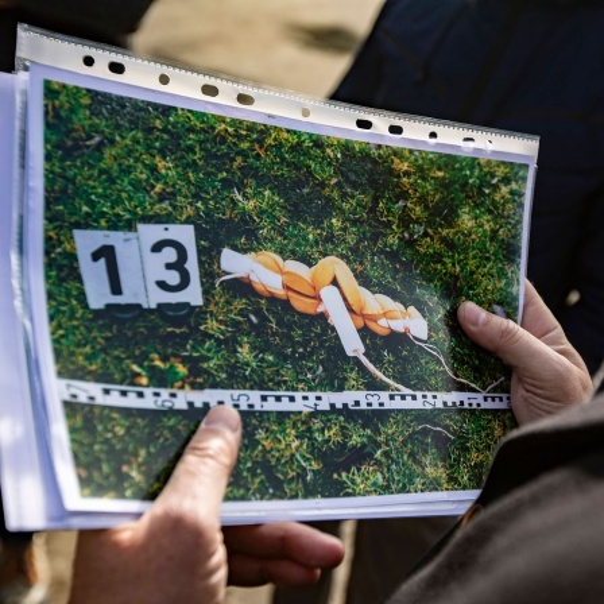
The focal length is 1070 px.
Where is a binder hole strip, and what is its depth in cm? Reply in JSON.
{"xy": [264, 97], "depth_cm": 60.4}
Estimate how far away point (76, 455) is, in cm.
54.3
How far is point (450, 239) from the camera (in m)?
0.66
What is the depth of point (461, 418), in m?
0.65
